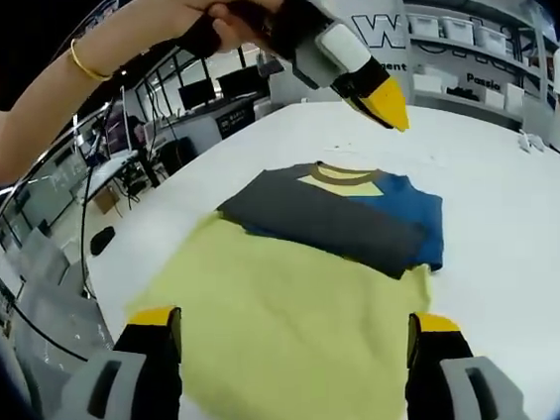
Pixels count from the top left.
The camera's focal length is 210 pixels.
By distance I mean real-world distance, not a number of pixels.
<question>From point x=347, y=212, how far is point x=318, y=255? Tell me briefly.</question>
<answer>The 3D distance between point x=347, y=212 and point x=318, y=255 comes to 0.082 m.</answer>
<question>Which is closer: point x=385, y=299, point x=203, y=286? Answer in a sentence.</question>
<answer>In this photo, of point x=385, y=299 and point x=203, y=286, the one closer to the camera is point x=385, y=299.</answer>
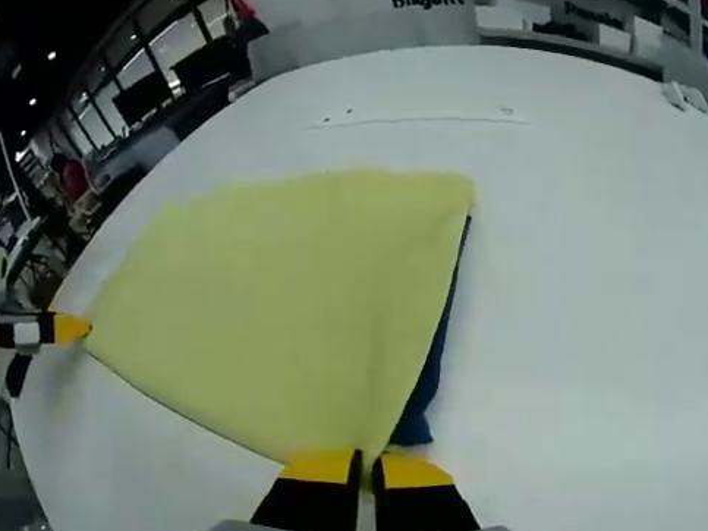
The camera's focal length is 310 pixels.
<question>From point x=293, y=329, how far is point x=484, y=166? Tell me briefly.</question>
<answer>The 3D distance between point x=293, y=329 and point x=484, y=166 comes to 0.199 m.</answer>
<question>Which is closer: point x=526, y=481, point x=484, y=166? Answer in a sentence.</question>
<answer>In this photo, of point x=526, y=481 and point x=484, y=166, the one closer to the camera is point x=526, y=481.</answer>
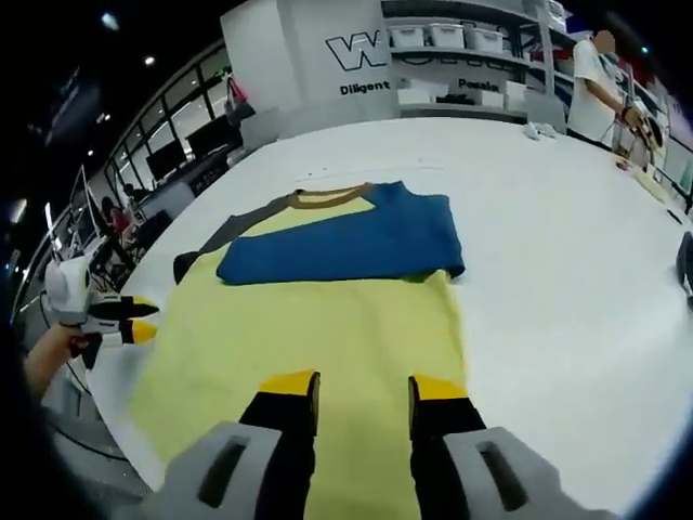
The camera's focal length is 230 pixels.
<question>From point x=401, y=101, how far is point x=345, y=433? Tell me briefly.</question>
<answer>The 3D distance between point x=401, y=101 and point x=345, y=433 comes to 2.082 m.</answer>
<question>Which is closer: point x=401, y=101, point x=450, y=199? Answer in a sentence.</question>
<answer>In this photo, of point x=401, y=101 and point x=450, y=199, the one closer to the camera is point x=450, y=199.</answer>
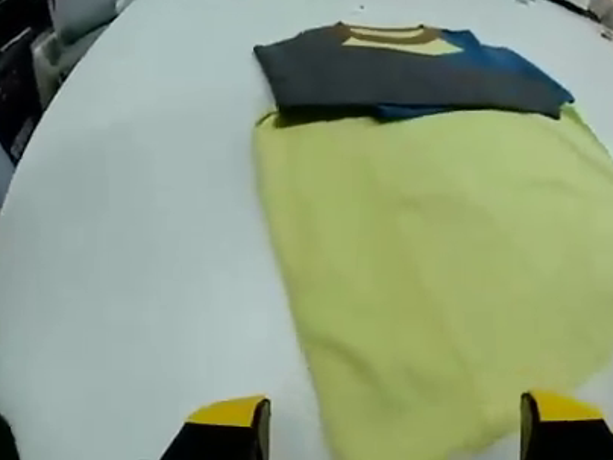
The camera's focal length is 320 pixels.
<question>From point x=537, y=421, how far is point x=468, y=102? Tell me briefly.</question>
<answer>The 3D distance between point x=537, y=421 and point x=468, y=102 comes to 0.270 m.</answer>
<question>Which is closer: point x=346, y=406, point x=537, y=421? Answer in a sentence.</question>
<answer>In this photo, of point x=346, y=406 and point x=537, y=421, the one closer to the camera is point x=537, y=421.</answer>
